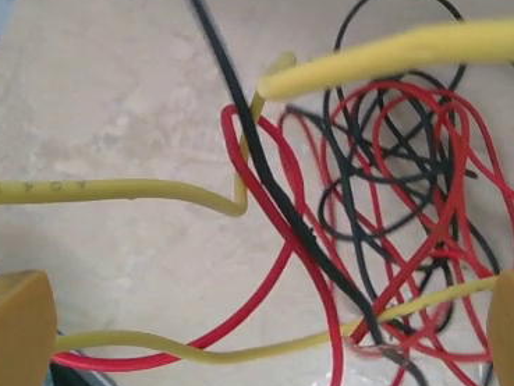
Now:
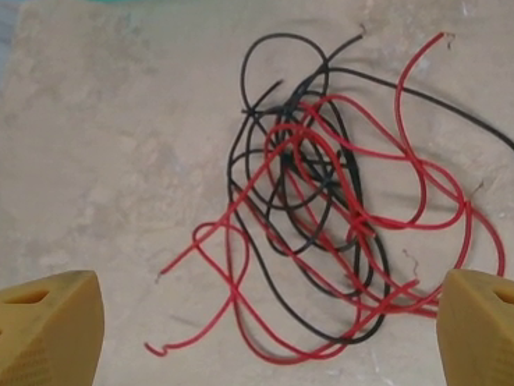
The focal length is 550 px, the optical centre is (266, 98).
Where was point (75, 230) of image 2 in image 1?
[102, 139]
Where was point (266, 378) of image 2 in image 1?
[321, 379]
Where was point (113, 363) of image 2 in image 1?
[125, 305]
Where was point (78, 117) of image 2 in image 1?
[125, 6]
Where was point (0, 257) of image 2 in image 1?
[10, 150]
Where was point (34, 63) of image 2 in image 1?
out of view
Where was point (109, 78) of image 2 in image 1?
out of view
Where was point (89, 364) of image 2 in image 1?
on the gripper
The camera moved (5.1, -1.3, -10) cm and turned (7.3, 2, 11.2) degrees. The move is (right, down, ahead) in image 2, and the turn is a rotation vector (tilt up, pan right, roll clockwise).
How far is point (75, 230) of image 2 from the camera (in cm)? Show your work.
Match in image 1: (102, 139)
Lens distortion: small
Corrected for the turn = (102, 139) rotated by (-7.3, -2, -11.2) degrees = (96, 245)
Disparity in x = 96 - 75 = 21 px
Pixels from centre = 96 - 266 = -170 px
Depth = (focal length * move right - pixels from centre * move ahead) / disparity = (550 * 5.1 - (-170) * (-10)) / 21 = (2805 - 1700) / 21 = 1105 / 21 = 52.6 cm
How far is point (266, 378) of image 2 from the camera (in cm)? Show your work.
Match in image 1: (321, 379)
Lens distortion: small
Corrected for the turn = (321, 379) rotated by (-7.3, -2, -11.2) degrees = (370, 456)
Disparity in x = 370 - 266 = 104 px
Pixels from centre = 370 - 266 = 104 px
Depth = (focal length * move right - pixels from centre * move ahead) / disparity = (550 * 5.1 - 104 * (-10)) / 104 = (2805 - (-1040)) / 104 = 3845 / 104 = 37.0 cm
